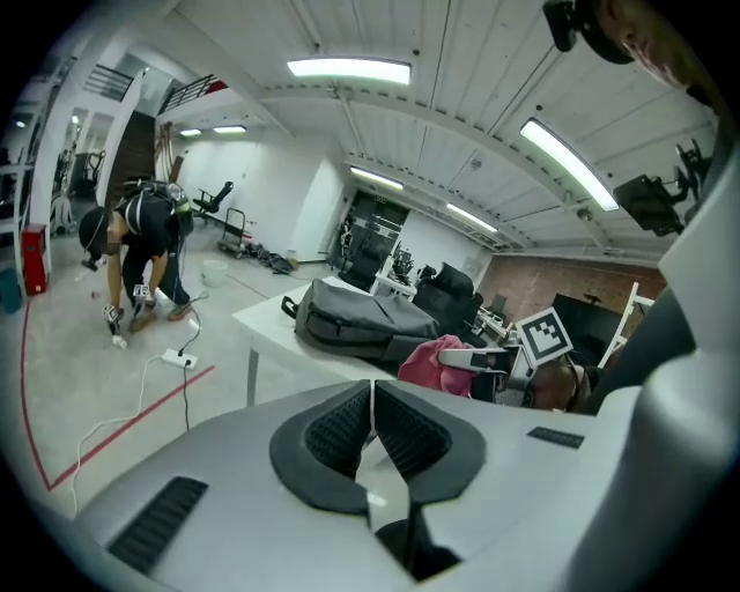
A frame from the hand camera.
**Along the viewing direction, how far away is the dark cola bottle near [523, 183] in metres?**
dark cola bottle not visible

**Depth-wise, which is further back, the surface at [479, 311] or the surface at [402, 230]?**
surface at [402, 230]

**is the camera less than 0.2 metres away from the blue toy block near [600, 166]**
blue toy block not found

